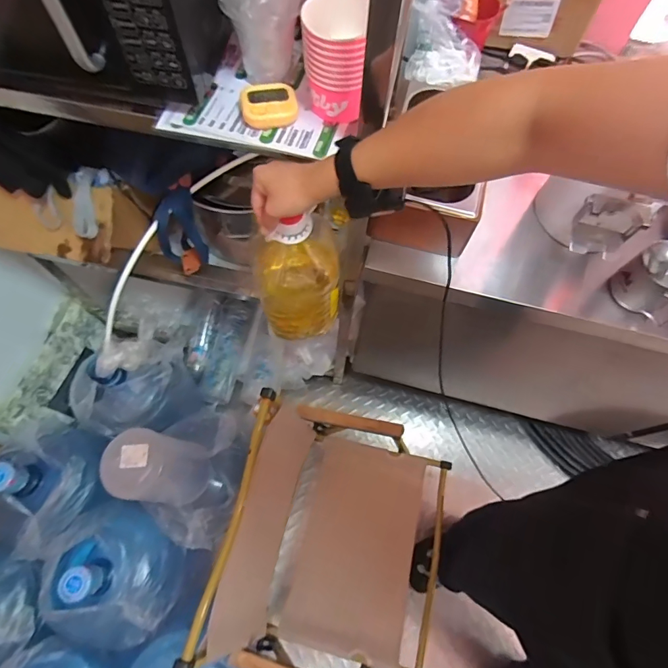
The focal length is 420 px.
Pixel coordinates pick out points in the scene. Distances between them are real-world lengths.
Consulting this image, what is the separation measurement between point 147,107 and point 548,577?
0.82 meters

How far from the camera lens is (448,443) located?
1.35 metres

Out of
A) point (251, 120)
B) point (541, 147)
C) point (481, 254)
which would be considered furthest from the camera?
point (481, 254)

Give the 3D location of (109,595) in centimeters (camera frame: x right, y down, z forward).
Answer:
(-43.2, 50.4, 81.1)

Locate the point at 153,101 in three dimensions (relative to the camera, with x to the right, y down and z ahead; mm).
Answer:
(-222, -287, 517)

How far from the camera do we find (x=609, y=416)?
3.693 feet

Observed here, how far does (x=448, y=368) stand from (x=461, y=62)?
2.257ft

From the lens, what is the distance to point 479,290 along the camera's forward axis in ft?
2.27

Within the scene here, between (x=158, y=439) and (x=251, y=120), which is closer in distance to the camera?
(x=251, y=120)

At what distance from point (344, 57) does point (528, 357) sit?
792 mm

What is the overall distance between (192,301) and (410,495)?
2.822 feet

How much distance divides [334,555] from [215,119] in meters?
0.96

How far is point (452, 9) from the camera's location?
75.2cm

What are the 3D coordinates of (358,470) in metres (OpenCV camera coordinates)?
(0.064, 0.352, 1.083)

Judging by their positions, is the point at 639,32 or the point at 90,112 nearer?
the point at 90,112

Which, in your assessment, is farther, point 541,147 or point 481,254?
point 481,254

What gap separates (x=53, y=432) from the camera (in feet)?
3.17

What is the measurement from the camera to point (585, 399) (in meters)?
1.09

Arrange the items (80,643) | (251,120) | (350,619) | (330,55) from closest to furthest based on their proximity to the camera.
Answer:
(330,55) < (251,120) < (80,643) < (350,619)

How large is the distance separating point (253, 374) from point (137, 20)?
862mm

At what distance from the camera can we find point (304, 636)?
3.092 ft

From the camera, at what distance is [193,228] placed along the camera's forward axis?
785mm

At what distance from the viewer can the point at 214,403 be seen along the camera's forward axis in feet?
4.03
